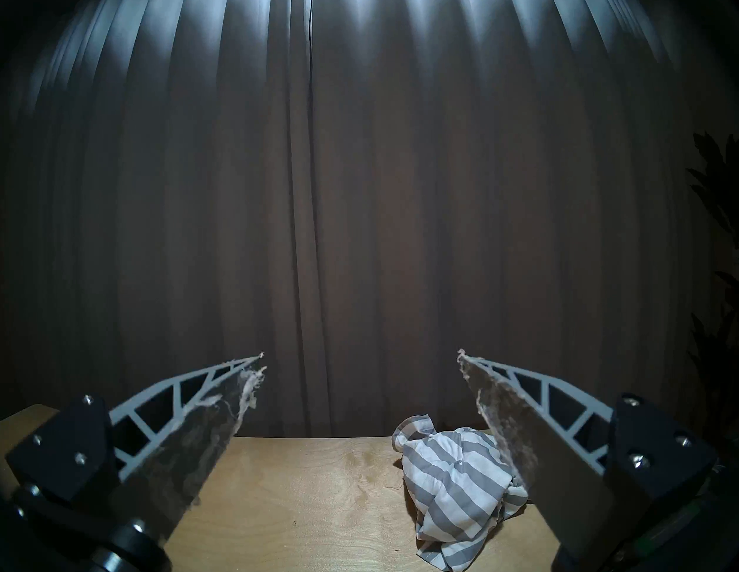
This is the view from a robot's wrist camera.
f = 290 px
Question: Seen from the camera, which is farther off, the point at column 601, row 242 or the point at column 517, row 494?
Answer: The point at column 601, row 242 lies farther out.

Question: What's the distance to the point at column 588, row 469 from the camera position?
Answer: Estimated at 5.0 cm.

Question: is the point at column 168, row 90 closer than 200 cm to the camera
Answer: yes

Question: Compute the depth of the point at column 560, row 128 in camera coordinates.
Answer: The point at column 560, row 128 sits about 94.2 cm away.

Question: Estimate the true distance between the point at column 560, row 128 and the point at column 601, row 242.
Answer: Roughly 45.0 cm.

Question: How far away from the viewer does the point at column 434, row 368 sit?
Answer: The point at column 434, row 368 sits about 104.4 cm away.

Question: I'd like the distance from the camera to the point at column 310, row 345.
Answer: Depth: 98.6 cm.

